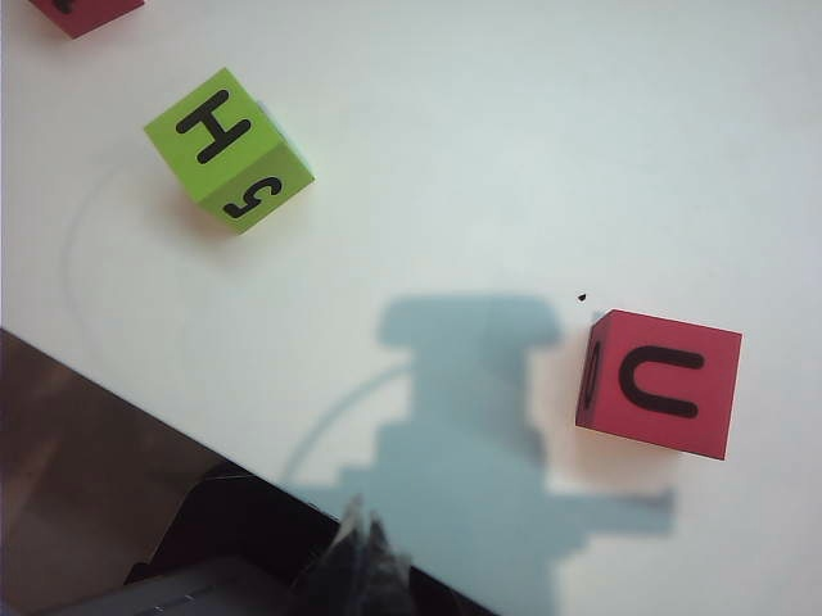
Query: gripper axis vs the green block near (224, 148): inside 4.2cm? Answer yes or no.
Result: No.
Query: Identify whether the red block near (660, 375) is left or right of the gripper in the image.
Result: right
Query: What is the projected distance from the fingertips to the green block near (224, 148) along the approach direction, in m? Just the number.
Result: 0.211
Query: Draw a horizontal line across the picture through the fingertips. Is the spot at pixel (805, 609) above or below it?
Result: Below.
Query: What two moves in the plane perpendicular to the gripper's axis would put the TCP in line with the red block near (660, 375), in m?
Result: right by 0.103 / down by 0.064
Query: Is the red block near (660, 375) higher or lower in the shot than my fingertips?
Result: Higher.
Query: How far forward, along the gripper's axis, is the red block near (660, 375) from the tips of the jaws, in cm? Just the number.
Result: 12.5
